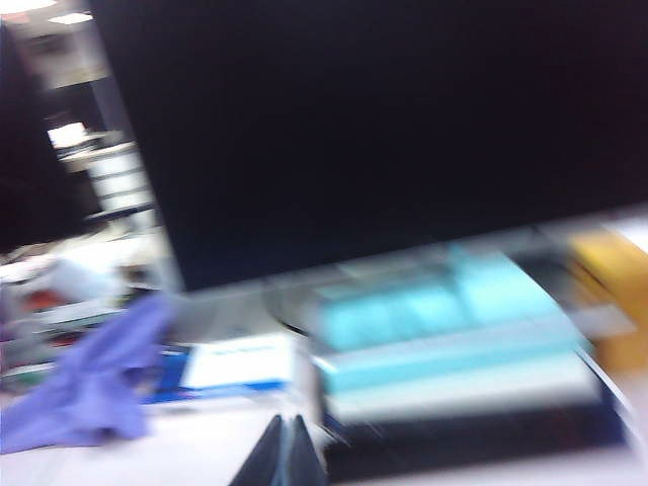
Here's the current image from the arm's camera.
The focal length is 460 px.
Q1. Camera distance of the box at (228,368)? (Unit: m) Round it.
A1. 0.61

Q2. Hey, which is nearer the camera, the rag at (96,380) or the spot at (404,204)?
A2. spot at (404,204)

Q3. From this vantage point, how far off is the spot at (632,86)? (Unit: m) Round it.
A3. 0.42

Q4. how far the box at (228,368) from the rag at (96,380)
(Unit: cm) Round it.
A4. 18

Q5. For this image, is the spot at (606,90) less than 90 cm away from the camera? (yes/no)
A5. yes

